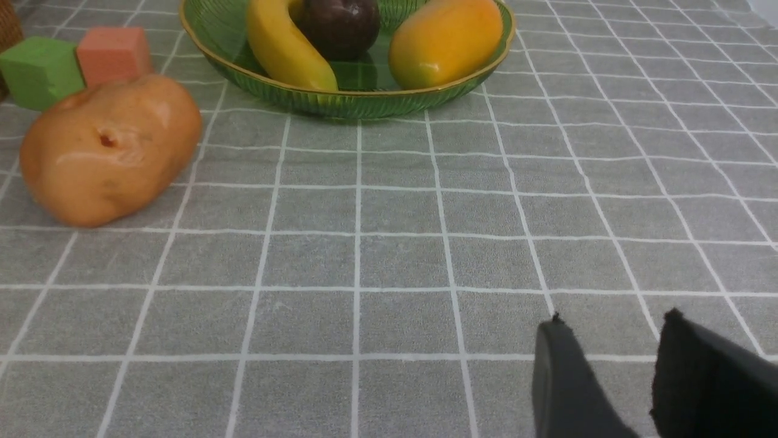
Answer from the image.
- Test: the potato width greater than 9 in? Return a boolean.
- False
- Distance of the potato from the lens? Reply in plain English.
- The z-distance from the camera to the potato is 10.6 in.
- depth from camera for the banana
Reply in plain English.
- As far as I can tell, the banana is 15.0 in from the camera.
